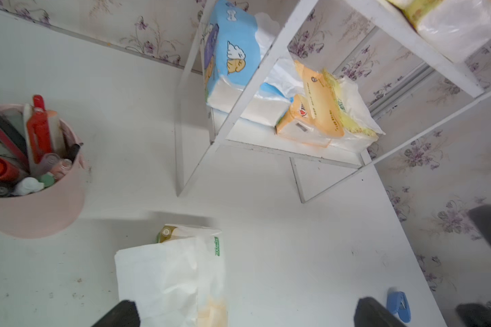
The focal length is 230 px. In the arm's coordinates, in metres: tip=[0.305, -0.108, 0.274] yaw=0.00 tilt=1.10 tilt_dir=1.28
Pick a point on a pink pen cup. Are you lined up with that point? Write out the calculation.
Pink pen cup: at (36, 214)
Going straight down, the gripper lands at: (154, 323)
Error right in the picture ≈ -0.132 m
Error up in the picture ≈ 0.084 m
Picture right, in the arm's axes = (cos(yaw), sin(yaw)) = (cos(0.00), sin(0.00)) = (1.000, 0.000)
Picture up, in the arm's axes = (-sin(yaw), cos(yaw)) = (0.000, 1.000)
Move = error right · picture right + error up · picture up = -0.132 · (1.000, 0.000) + 0.084 · (0.000, 1.000) = (-0.132, 0.084) m
Target = tip + move = (0.305, -0.108) + (-0.132, 0.084) = (0.173, -0.024) m
Distance to move = √((-0.132)² + 0.084²) = 0.156 m
Lined up (within 0.02 m)? 0.156 ≥ 0.02, so no
